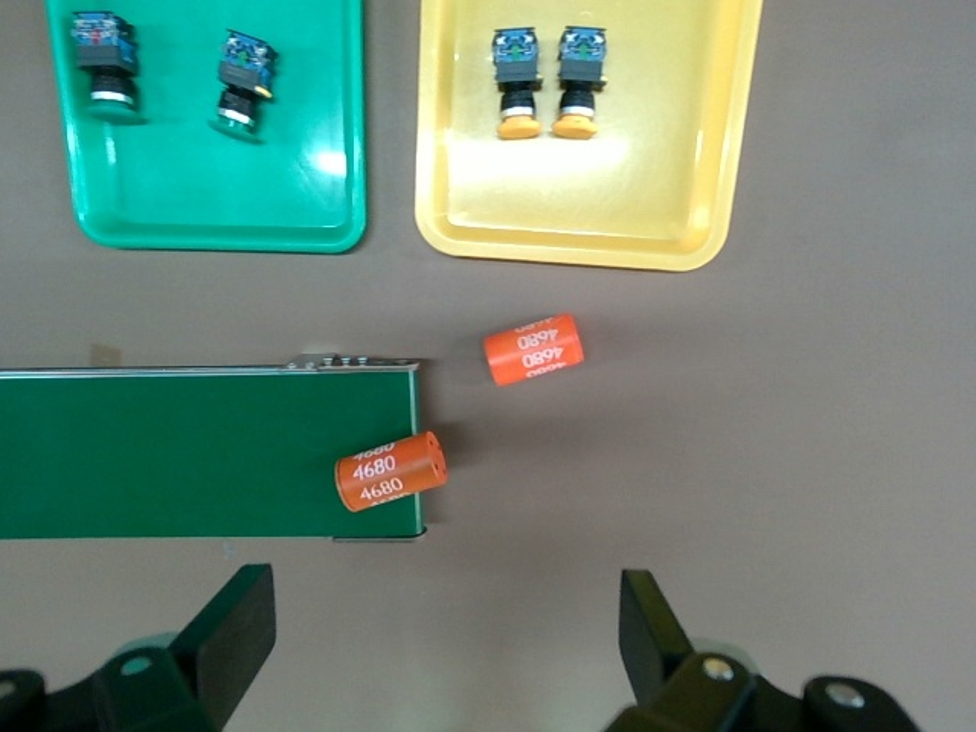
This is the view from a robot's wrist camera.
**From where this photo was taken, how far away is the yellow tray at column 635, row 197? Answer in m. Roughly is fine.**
about 0.52 metres

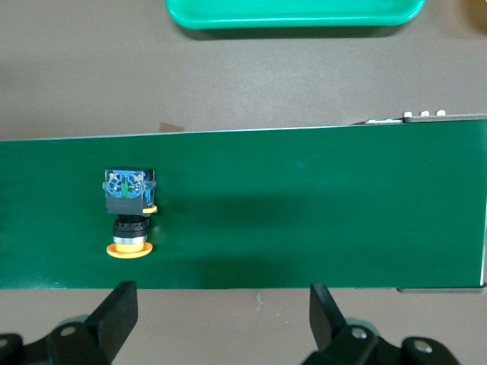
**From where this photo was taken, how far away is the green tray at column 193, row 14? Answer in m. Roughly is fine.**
about 0.30 metres

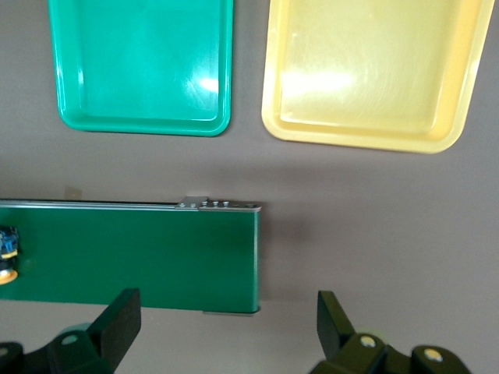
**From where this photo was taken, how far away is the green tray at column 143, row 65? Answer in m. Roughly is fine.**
about 0.43 metres

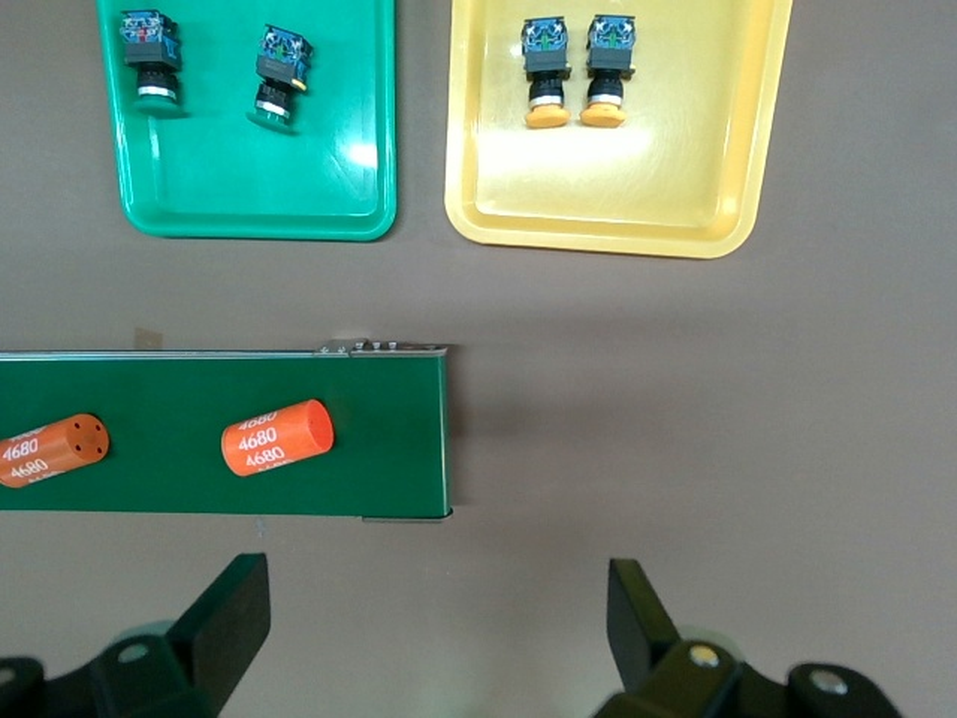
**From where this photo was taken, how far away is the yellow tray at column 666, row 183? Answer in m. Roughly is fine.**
about 0.51 metres

